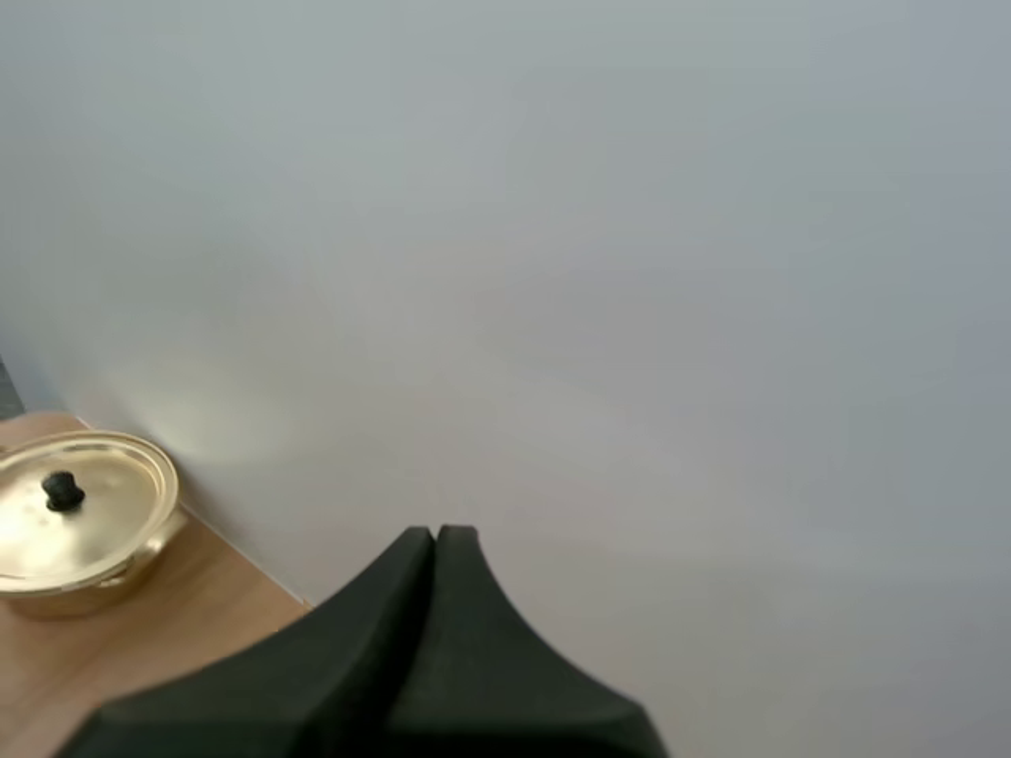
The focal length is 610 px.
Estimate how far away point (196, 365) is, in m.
0.461
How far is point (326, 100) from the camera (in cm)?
26.7
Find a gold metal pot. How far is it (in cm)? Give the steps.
Location: (89, 498)
Edges: (93, 431), (93, 610)
Span in the image = 610 − 431 = 179 px
True span ≈ 16.3 cm
Distance from the camera = focal length × true span ÷ span in the image = 610 × 16.3 ÷ 179 = 55.5 cm
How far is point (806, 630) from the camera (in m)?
0.261
